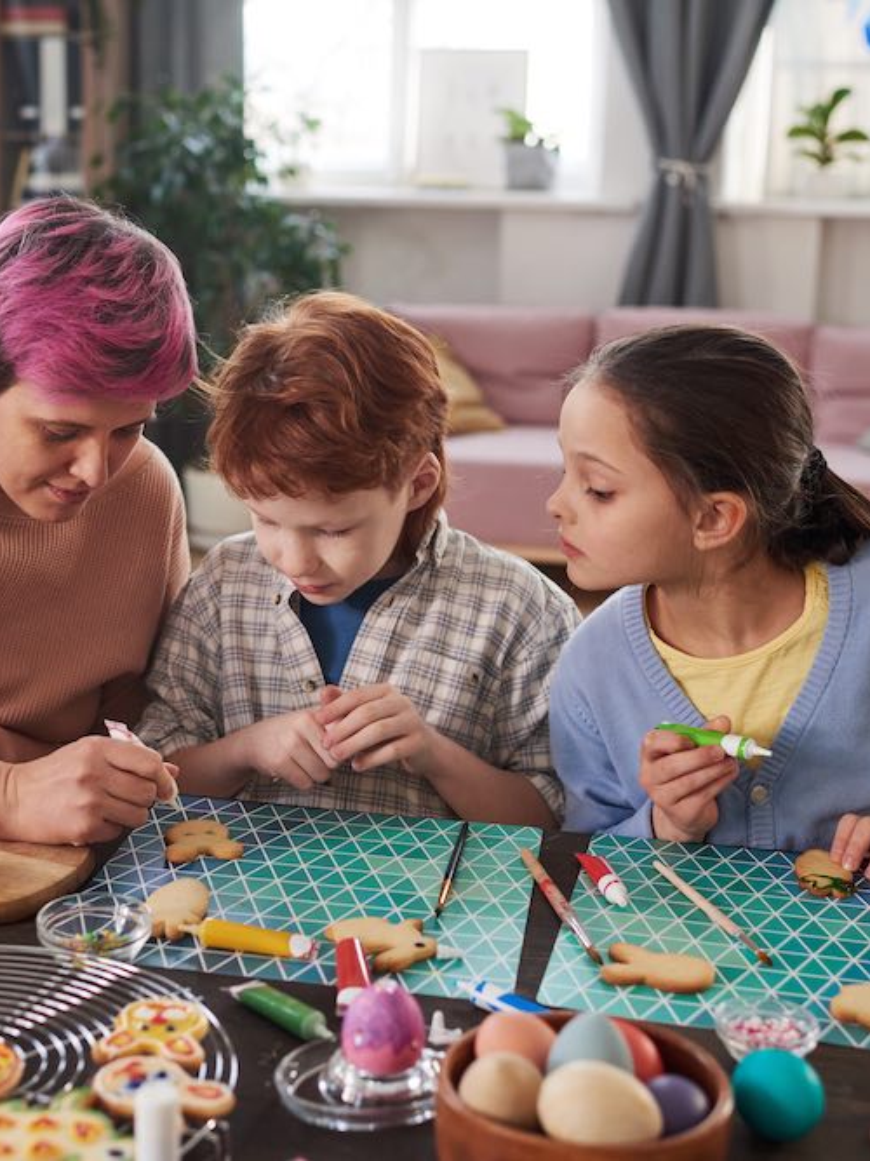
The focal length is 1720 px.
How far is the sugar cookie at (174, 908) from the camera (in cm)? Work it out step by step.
Edges: (144, 904), (210, 904)
Physical span ≈ 5.1 cm
Span in the image = 210 − 144 = 66 px
Distance = focal length × physical span ÷ span in the image = 1720 × 5.1 ÷ 66 = 132.9 cm
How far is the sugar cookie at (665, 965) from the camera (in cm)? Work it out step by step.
Edges: (605, 961), (716, 981)
Physical span ≈ 8.0 cm
Span in the image = √((716 − 605)² + (981 − 961)²) = 113 px
Distance = focal length × physical span ÷ span in the image = 1720 × 8.0 ÷ 113 = 121.8 cm
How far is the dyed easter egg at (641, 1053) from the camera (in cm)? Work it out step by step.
Edges: (624, 1019), (649, 1081)
Physical span ≈ 3.8 cm
Span in the image = √((649 − 624)² + (1081 − 1019)²) = 67 px
Distance = focal length × physical span ÷ span in the image = 1720 × 3.8 ÷ 67 = 97.6 cm
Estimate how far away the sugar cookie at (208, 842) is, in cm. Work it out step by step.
Edges: (164, 853), (243, 845)
Physical span ≈ 6.8 cm
Span in the image = √((243 − 164)² + (853 − 845)²) = 79 px
Distance = focal length × physical span ÷ span in the image = 1720 × 6.8 ÷ 79 = 148.1 cm
